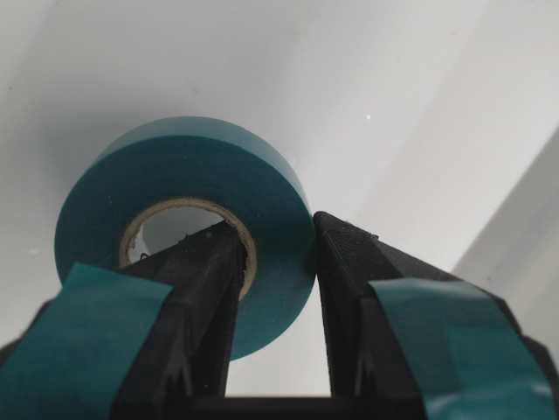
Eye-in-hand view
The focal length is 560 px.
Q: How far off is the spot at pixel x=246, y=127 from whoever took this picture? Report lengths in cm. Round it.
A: 17 centimetres.
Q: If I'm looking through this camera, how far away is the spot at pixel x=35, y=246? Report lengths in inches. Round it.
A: It's roughly 7 inches from the lens.
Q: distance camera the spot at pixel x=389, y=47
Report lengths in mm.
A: About 167 millimetres from the camera.
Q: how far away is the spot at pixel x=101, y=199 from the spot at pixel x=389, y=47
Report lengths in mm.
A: Just about 95 millimetres.
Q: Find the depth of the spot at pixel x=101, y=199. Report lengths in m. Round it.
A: 0.13 metres from the camera.
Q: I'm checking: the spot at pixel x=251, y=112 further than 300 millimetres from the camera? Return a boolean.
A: False
